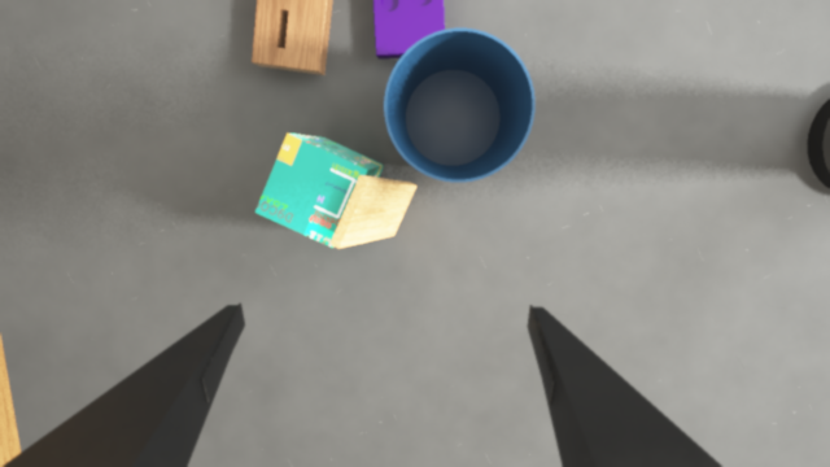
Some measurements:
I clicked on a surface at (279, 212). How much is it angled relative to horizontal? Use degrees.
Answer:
0
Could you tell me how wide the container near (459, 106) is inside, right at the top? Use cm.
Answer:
8.3
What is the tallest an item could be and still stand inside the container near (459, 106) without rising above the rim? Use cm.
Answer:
10.8
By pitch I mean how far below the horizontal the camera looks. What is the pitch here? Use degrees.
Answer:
81
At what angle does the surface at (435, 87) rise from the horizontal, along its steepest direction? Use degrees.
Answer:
0
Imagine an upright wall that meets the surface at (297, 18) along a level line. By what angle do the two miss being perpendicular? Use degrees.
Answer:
0
